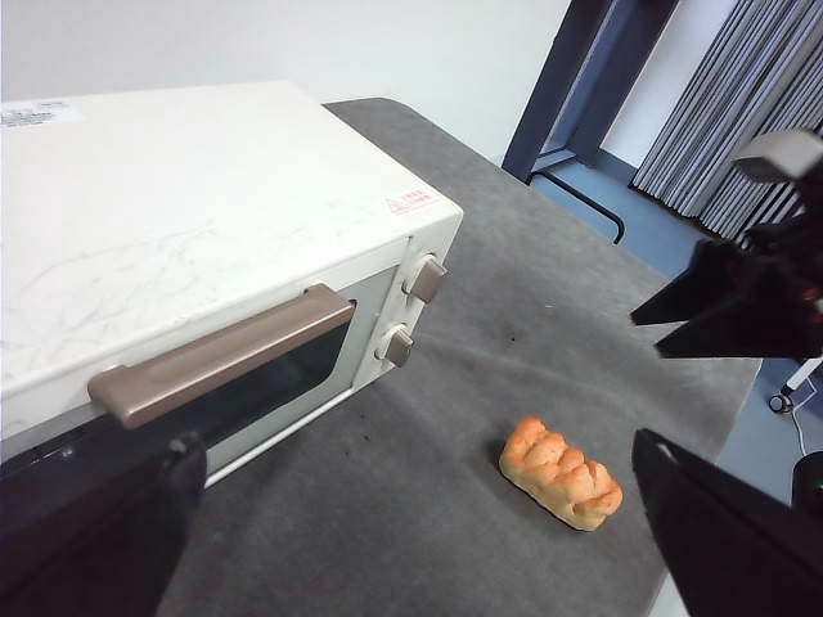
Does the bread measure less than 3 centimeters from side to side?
No.
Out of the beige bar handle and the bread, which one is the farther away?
When the beige bar handle and the bread are compared by camera distance, the farther is the bread.
